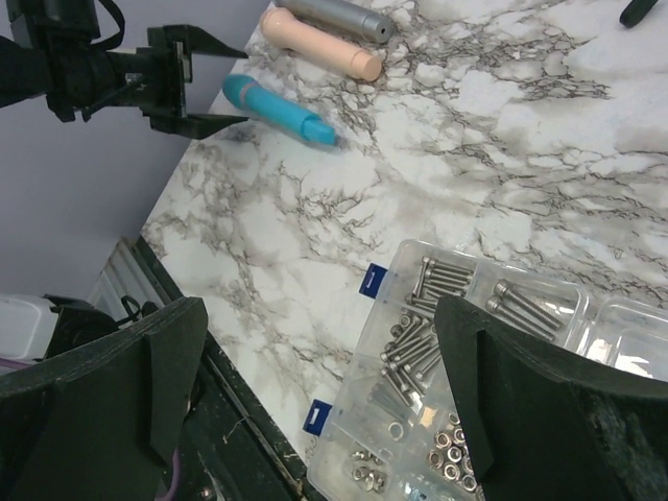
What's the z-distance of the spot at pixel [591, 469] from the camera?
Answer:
6.2 cm
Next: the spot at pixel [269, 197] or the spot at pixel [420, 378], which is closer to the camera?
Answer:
the spot at pixel [420, 378]
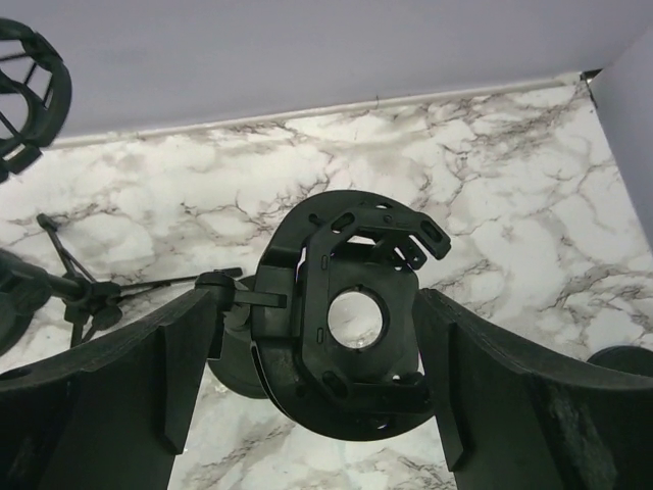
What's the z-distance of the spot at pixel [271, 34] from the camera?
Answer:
33.4 cm
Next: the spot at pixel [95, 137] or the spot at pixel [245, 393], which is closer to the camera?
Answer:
the spot at pixel [245, 393]
